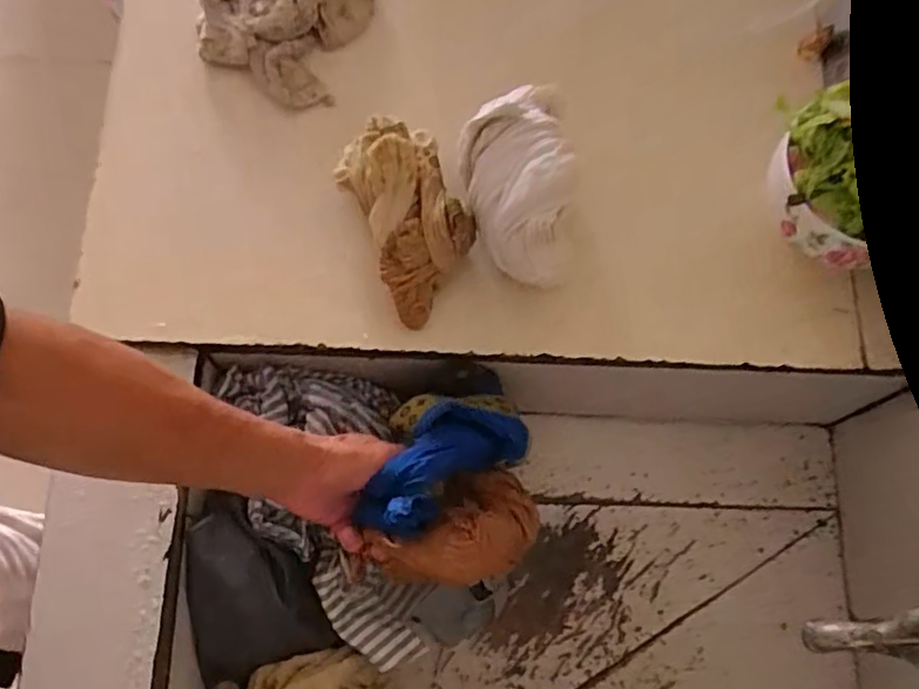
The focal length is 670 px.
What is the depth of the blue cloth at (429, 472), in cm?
47.8
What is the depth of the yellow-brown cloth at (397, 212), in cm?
49.3
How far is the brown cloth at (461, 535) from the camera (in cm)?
49.3
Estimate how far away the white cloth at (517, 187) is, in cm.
47.9
